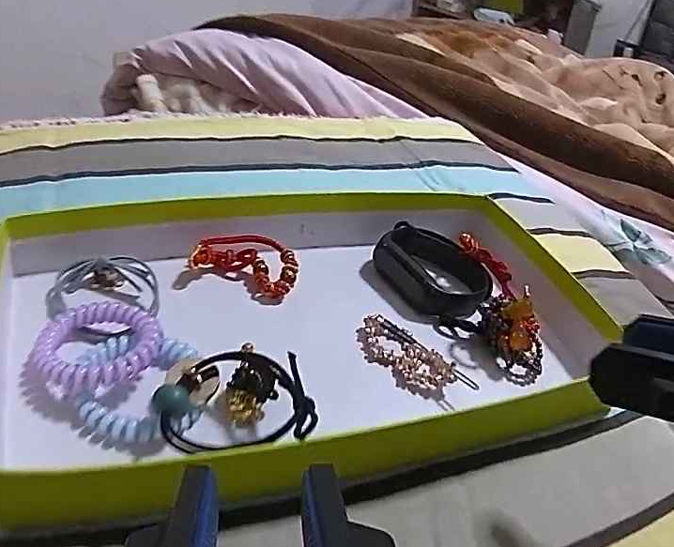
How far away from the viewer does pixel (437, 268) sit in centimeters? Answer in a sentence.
The distance between the camera and pixel (437, 268) comes out to 33.1 cm.
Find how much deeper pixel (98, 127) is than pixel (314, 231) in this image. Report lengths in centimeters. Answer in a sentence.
From the viewpoint, pixel (98, 127) is farther than pixel (314, 231) by approximately 9.8 cm.
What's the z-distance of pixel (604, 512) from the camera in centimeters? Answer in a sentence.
Pixel (604, 512) lies at roughly 21.1 cm from the camera.
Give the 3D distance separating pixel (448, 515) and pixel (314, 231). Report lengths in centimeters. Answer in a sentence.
As the crow flies, pixel (448, 515) to pixel (314, 231) is 17.3 cm.
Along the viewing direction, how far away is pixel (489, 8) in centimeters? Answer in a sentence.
The estimated depth of pixel (489, 8) from the camera is 236.1 cm.
